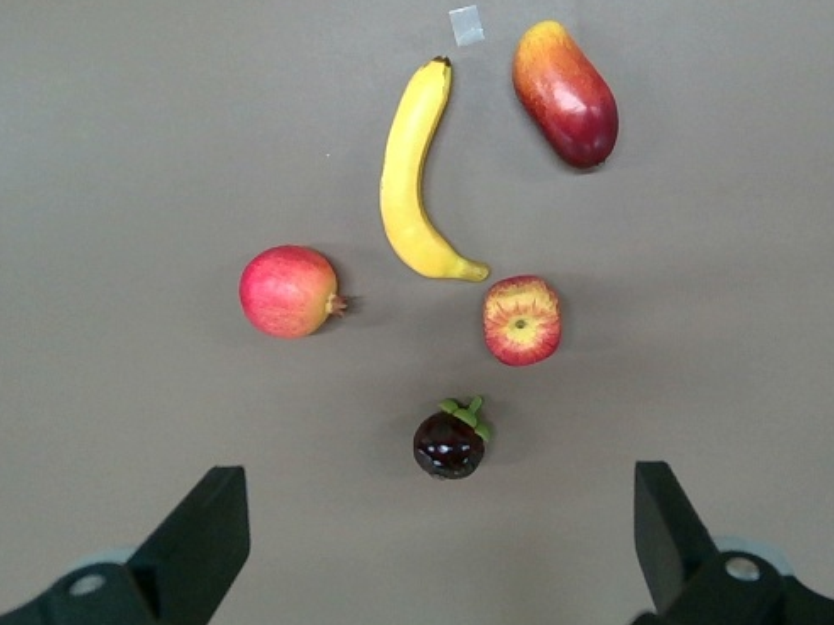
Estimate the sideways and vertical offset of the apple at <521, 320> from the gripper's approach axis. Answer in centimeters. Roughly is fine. It's 4cm right and 4cm down.
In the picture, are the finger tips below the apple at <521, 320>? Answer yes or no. Yes.
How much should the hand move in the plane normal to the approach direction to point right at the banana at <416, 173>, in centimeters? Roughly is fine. Move 5cm left and 8cm up.
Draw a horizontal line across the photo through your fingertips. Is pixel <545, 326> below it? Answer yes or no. No.
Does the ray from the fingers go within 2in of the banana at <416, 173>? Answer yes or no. No
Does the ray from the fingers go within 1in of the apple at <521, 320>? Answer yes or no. No
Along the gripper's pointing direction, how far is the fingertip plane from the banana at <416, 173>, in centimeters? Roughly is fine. 39cm more.
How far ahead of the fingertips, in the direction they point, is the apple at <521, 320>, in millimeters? Approximately 363mm.
